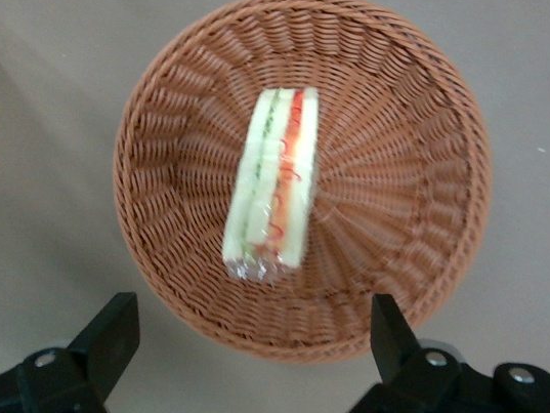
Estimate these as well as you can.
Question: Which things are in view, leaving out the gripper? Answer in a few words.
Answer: a wrapped sandwich, a wicker basket, a grey surface

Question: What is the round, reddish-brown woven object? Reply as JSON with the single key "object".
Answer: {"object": "wicker basket"}

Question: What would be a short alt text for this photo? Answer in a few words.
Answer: Wrapped sandwich in a round wicker basket

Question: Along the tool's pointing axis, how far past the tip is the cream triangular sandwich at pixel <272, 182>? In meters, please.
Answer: The cream triangular sandwich at pixel <272, 182>: 0.109 m.

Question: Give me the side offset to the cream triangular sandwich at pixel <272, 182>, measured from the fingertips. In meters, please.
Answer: From here, 0.003 m right.

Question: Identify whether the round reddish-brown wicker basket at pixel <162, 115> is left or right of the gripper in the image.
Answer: Left, no doubt.

